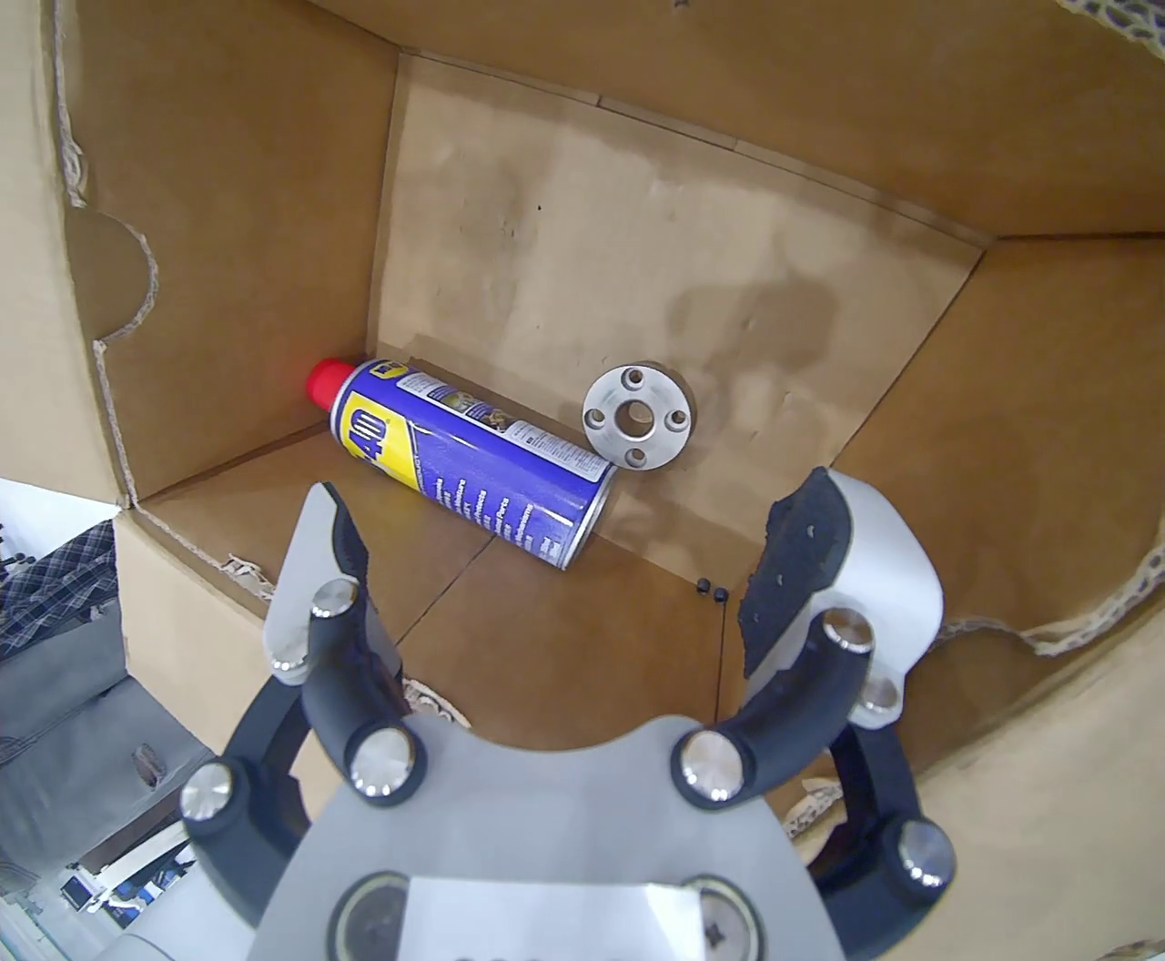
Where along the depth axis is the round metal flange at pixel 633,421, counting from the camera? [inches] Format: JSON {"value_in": 9.5}
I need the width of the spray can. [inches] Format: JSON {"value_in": 2.4}
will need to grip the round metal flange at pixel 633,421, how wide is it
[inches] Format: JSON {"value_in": 2.3}
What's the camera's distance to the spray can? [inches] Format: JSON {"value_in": 8.9}
